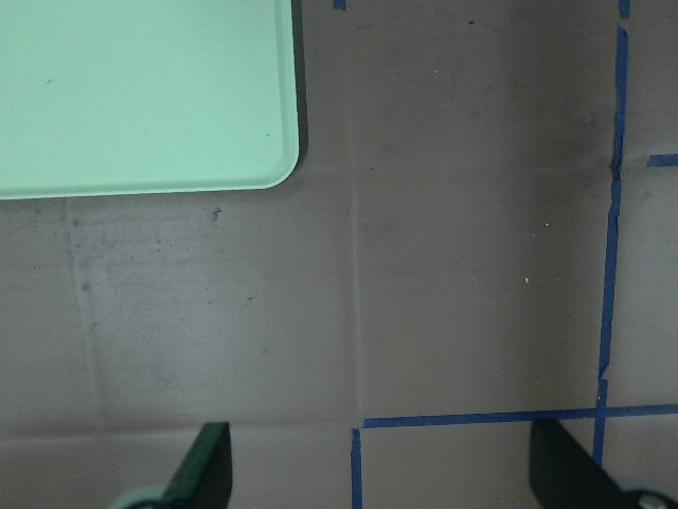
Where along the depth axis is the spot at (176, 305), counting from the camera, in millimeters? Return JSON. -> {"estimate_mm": 456}
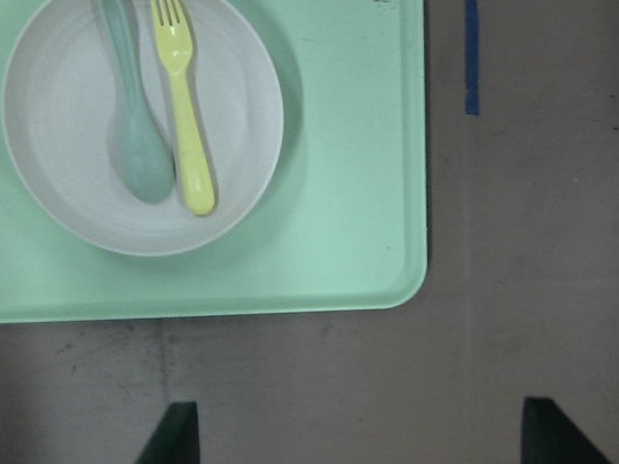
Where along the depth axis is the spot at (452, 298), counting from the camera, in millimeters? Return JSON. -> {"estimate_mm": 425}
